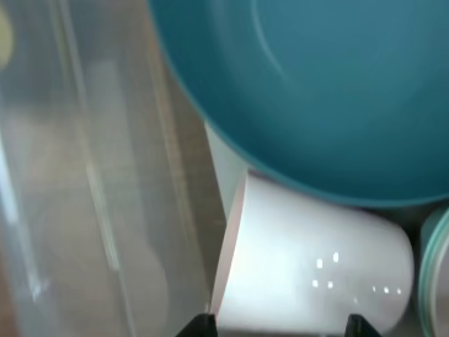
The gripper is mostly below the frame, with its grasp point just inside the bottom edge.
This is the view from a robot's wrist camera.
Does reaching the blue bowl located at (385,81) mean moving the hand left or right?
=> Confirmed: right.
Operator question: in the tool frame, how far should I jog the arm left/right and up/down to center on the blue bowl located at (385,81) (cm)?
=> To line the gripper up with the blue bowl located at (385,81) in its own frame, it should move 5.6 cm right and 3.1 cm up.
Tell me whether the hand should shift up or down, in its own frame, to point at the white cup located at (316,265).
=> To aim directly at the white cup located at (316,265), the end effector must shift, in its own frame, down.
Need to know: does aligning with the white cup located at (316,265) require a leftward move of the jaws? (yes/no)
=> No
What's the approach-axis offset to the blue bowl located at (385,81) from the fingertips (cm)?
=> That'd be 15.1 cm.
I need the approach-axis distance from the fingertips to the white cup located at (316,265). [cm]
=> The white cup located at (316,265) is 6.4 cm ahead.
